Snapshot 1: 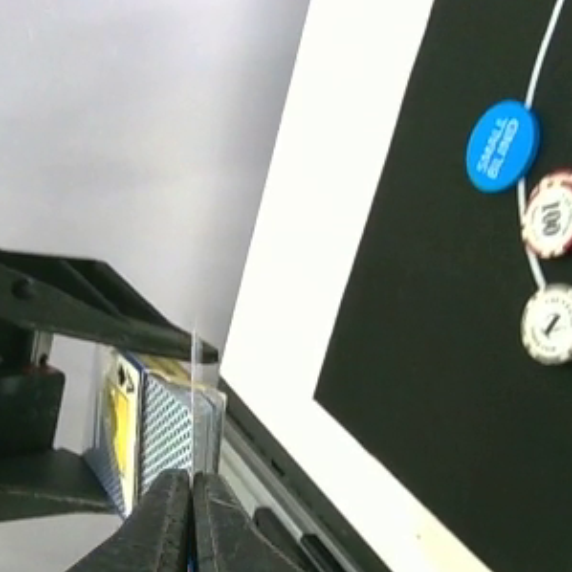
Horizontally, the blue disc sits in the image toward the right.
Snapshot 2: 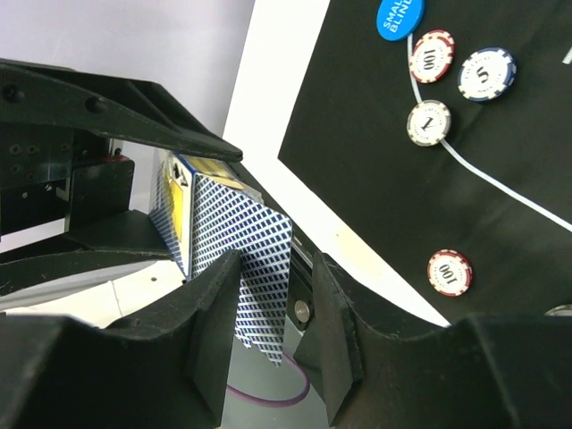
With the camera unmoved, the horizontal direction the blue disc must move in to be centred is left.
